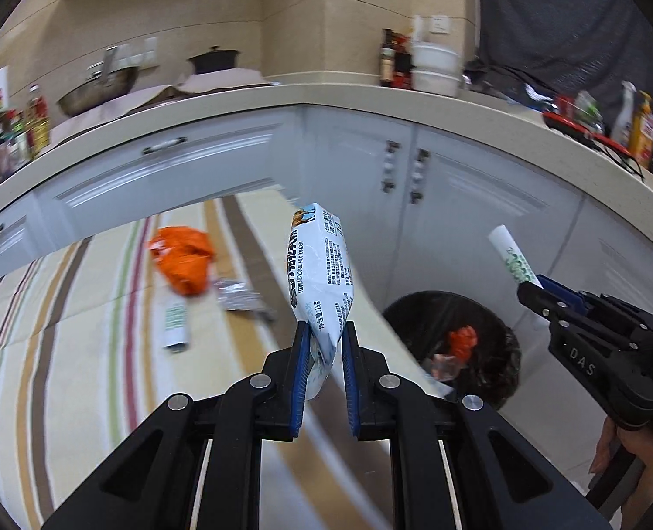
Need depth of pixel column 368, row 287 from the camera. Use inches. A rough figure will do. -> 32 inches
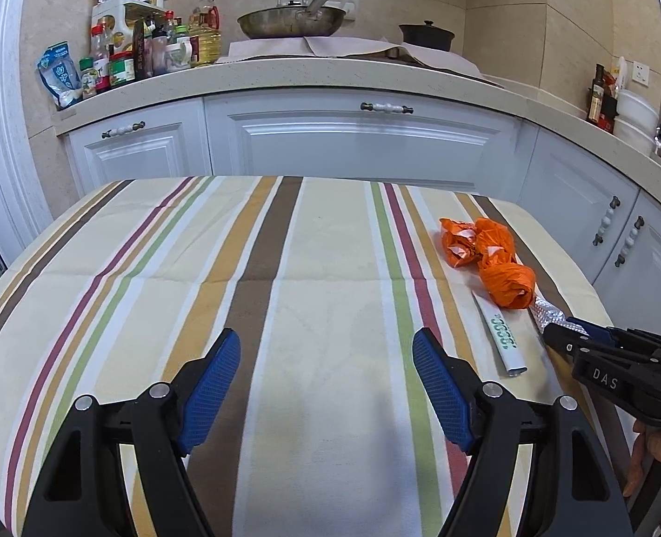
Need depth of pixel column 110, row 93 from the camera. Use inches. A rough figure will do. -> 16 inches
